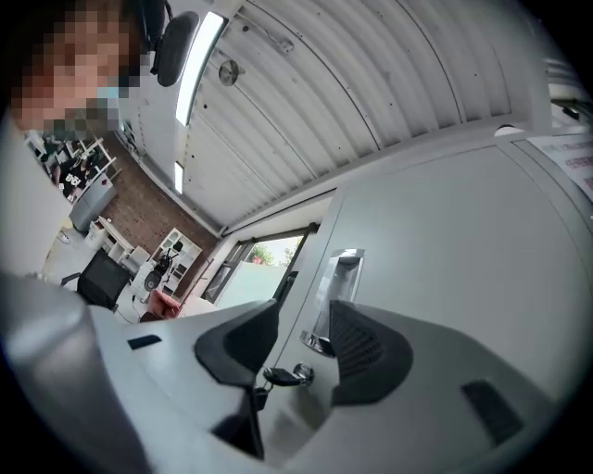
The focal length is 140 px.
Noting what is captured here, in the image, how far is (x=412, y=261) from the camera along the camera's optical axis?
0.095 meters

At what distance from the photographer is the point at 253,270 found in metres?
2.165

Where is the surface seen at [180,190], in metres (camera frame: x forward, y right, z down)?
(2.638, -2.782, -1.022)

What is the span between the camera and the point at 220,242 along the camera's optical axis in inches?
163.11

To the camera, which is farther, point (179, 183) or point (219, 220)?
point (219, 220)

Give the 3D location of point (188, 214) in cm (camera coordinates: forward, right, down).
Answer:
(367.8, -341.6, -60.0)

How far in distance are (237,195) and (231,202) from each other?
1.363ft

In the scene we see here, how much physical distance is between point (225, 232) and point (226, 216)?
2.311 feet

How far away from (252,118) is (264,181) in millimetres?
884

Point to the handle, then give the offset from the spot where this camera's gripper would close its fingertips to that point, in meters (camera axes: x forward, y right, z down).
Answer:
(334,287), offset (0.026, 0.043, 0.001)

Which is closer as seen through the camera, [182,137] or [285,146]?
[285,146]

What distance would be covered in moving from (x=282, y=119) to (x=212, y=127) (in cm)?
109.6

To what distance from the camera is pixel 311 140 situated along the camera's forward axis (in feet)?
3.989

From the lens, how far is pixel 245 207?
2765mm

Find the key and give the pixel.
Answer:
(283,376)

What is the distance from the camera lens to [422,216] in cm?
11.0

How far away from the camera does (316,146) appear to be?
4.117ft

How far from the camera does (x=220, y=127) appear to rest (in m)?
1.413
